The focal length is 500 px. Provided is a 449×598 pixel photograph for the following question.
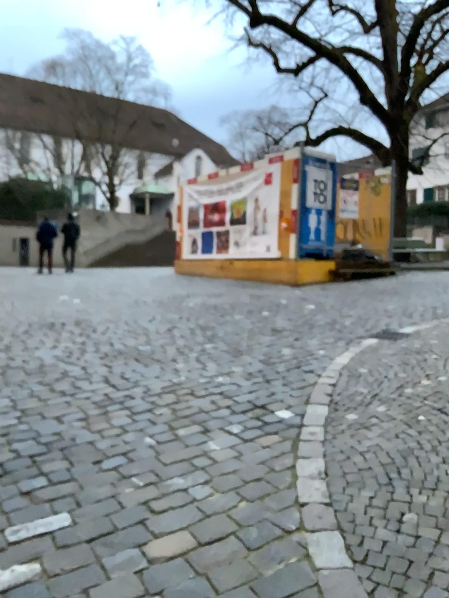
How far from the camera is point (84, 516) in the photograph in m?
2.25

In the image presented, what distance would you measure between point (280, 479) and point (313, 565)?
26.3 inches

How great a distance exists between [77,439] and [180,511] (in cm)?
103

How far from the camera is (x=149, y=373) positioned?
440 cm

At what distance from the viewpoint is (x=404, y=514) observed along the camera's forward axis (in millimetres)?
2266

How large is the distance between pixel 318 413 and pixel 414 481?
0.99m

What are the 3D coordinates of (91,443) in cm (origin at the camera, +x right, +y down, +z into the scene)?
(-79, 90, 299)

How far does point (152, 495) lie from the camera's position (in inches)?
95.7

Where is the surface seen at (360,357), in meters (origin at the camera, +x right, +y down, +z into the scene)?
(1.29, 0.61, 4.75)

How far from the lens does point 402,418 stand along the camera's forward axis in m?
3.30

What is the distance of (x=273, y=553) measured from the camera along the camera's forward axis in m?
2.03

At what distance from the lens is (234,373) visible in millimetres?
4398

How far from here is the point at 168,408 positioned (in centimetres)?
358

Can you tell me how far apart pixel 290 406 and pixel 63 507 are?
1.79m

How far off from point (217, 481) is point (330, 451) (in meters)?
0.72

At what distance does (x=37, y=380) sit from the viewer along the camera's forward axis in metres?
4.19

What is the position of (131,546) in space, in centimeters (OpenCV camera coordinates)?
(-38, 103, 204)
